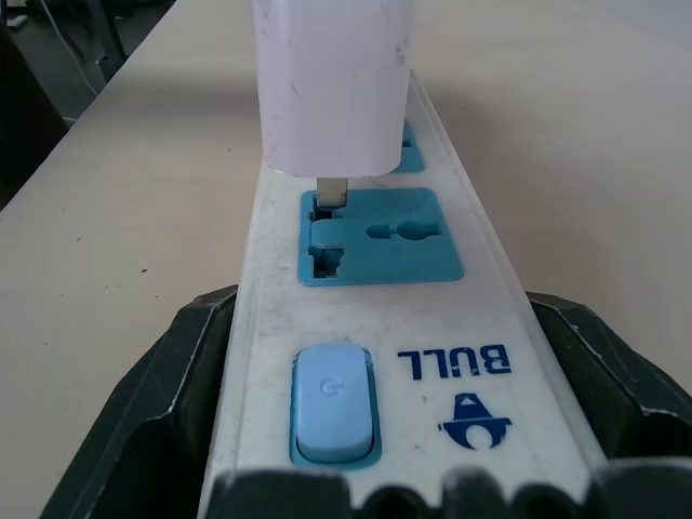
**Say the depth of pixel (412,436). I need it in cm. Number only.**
6.4

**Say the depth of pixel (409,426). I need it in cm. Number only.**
6.4

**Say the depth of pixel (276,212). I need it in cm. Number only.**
9.8

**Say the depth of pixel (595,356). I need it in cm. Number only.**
6.7

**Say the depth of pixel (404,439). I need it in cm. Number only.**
6.3

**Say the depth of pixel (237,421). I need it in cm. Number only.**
6.3

